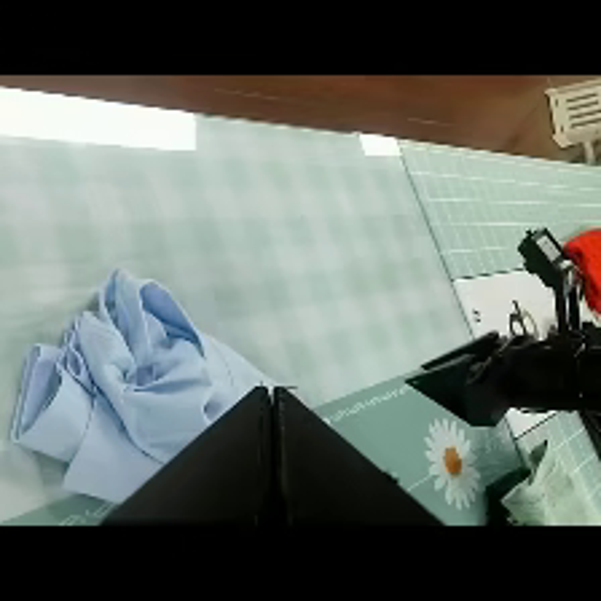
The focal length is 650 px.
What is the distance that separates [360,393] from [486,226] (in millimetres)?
563

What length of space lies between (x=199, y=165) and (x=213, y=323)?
19.2cm

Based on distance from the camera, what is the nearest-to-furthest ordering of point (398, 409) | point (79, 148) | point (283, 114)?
point (79, 148)
point (398, 409)
point (283, 114)

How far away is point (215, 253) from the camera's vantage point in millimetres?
703

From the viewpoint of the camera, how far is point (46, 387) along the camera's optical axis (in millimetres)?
524

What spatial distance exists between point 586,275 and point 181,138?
1.075 m

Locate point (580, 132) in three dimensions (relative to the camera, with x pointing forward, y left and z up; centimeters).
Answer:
(448.1, -209.2, 124.0)

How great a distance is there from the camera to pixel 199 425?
60.0 centimetres

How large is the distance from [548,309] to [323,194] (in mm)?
625

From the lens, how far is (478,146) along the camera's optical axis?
12.603ft

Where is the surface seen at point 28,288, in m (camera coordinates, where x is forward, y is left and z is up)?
(0.542, 0.212, 0.019)

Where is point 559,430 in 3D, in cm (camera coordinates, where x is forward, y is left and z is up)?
(109.8, -47.6, -20.5)

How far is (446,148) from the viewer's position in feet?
3.934

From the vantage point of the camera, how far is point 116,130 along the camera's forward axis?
668mm

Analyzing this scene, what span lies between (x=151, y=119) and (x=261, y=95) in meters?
1.938

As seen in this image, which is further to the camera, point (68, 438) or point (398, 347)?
point (398, 347)

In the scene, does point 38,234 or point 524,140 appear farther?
point 524,140

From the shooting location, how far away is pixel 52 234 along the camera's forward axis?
0.575 metres

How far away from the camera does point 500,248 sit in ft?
3.959

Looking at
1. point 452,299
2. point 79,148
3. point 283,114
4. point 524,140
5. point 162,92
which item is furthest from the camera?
point 524,140

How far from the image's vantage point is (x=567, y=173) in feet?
5.347

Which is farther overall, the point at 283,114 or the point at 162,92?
the point at 283,114

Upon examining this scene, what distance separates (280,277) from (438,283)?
0.346 m
